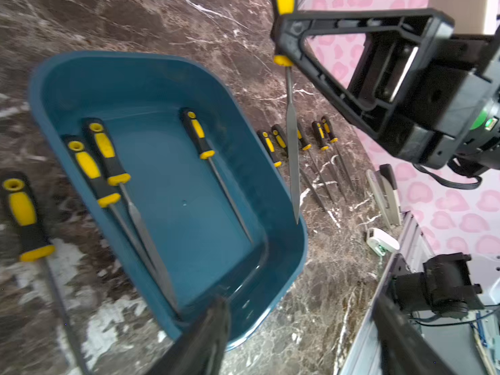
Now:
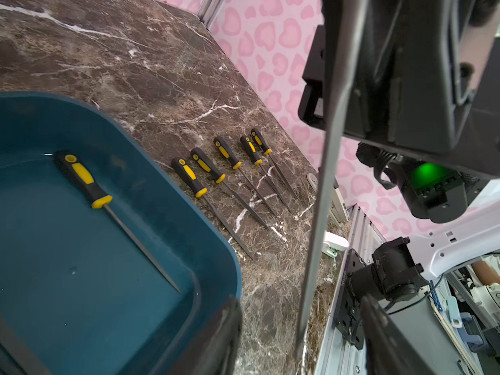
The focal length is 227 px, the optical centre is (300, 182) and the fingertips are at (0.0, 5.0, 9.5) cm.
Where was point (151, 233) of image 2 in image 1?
[237, 189]
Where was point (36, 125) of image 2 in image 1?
[176, 84]
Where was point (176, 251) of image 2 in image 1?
[254, 209]
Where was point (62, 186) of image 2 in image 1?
[182, 135]
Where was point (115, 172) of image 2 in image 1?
[219, 132]
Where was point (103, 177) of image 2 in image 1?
[210, 135]
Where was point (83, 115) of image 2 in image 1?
[207, 81]
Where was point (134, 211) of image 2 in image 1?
[228, 168]
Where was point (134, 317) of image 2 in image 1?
[220, 252]
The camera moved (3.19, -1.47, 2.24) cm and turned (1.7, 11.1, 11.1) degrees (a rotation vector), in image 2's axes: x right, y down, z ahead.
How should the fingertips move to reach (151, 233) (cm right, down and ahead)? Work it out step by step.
Same point in image 1: (237, 189)
Lens distortion: small
Corrected for the turn = (237, 189) rotated by (-1.7, -11.1, -11.1) degrees = (190, 214)
Shift in x = 190 - 151 = 39 px
Pixels from centre = 190 - 300 = -110 px
Depth = (focal length * move right - pixels from centre * move ahead) / shift = (227 * 3.19 - (-110) * 2.24) / 39 = (724.13 - (-246.4)) / 39 = 970.53 / 39 = 24.9 cm
Right of the camera ~ -16.4 cm
Down from the camera ~ 5.3 cm
Offset = (right, down, depth) - fingertips = (-16.4, 5.3, 24.9) - (0.0, 5.0, 9.5) = (-16.4, 0.3, 15.4) cm
Between the fingers? no
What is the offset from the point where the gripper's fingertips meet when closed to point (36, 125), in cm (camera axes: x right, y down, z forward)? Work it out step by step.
Same point in image 1: (176, 84)
Lens distortion: small
Corrected for the turn = (176, 84) rotated by (-1.7, -11.1, -11.1) degrees = (94, 112)
Shift in x = 94 - 36 = 58 px
Pixels from centre = 94 - 300 = -206 px
Depth = (focal length * move right - pixels from centre * move ahead) / shift = (227 * 3.19 - (-206) * 2.24) / 58 = (724.13 - (-461.44)) / 58 = 1185.57 / 58 = 20.4 cm
Right of the camera ~ -23.9 cm
Down from the camera ~ -4.8 cm
Offset = (right, down, depth) - fingertips = (-23.9, -4.8, 20.4) - (0.0, 5.0, 9.5) = (-23.9, -9.8, 10.9) cm
Between the fingers? no
